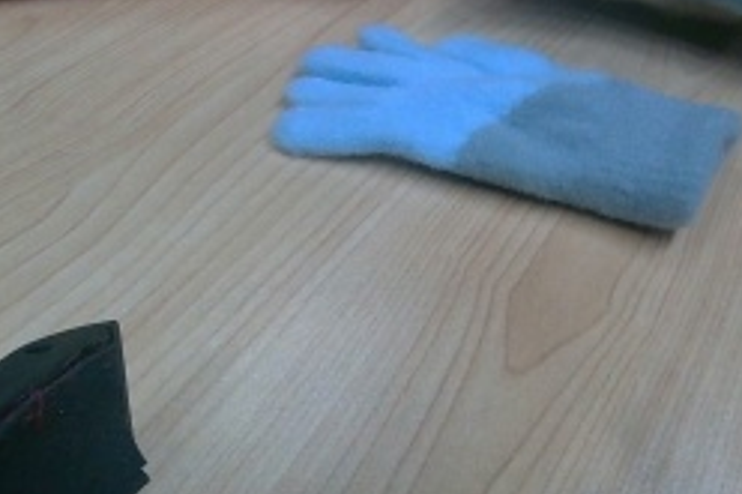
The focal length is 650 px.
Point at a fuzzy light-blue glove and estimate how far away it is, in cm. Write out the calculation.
Pixel: (465, 106)
Endpoints: (297, 78), (719, 163)
Span in the image = √((719 - 297)² + (163 - 78)²) = 430 px
Physical span ≈ 13.1 cm
Depth = focal length × physical span / span in the image = 650 × 13.1 / 430 = 19.8 cm
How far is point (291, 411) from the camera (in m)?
0.137
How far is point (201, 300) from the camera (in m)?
0.156
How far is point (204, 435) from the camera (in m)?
0.132
